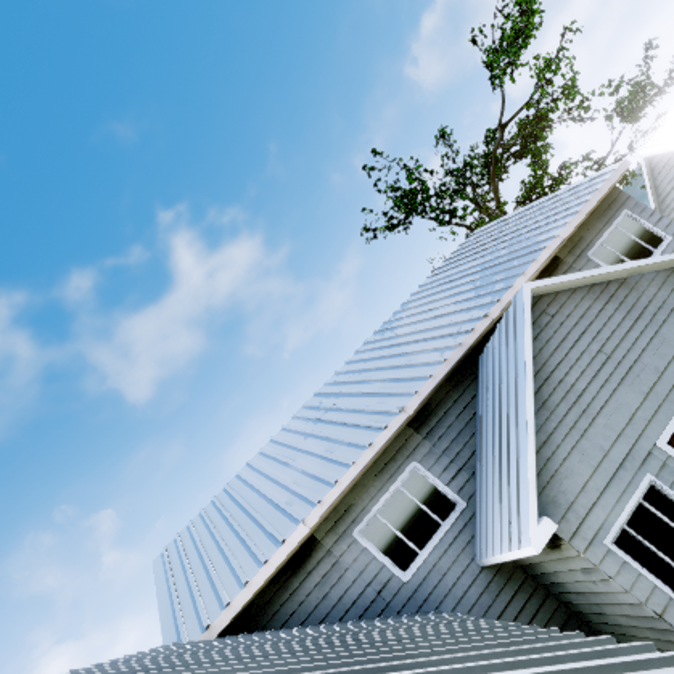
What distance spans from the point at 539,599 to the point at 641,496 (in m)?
3.37

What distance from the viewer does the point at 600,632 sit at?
8803 mm

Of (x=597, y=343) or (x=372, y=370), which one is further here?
(x=372, y=370)

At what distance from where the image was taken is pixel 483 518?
9.35m

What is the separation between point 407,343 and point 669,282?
6.47 meters

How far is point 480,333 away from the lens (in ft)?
36.9

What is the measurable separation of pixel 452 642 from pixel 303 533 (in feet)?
19.0

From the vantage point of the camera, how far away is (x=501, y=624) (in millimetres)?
4815

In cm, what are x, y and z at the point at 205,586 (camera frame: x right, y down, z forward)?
(-268, 512, 1024)

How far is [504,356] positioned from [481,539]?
3487mm

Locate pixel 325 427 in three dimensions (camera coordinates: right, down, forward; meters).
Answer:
(-0.26, 2.36, 13.10)

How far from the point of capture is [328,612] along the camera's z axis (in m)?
9.25

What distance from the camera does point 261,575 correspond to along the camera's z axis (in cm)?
904

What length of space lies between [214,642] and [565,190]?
14.3 m

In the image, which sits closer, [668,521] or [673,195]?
[668,521]

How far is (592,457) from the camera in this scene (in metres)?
7.54

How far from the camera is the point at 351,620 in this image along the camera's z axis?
917 cm

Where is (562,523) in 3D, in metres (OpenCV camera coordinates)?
(3.29, 2.73, 7.10)

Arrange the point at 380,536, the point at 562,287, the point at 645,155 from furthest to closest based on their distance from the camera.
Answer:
the point at 645,155
the point at 380,536
the point at 562,287

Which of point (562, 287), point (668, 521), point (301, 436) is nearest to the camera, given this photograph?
point (668, 521)

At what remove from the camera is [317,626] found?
8.68 metres

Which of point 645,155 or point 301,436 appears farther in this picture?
point 645,155

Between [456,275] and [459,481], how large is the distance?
766 cm
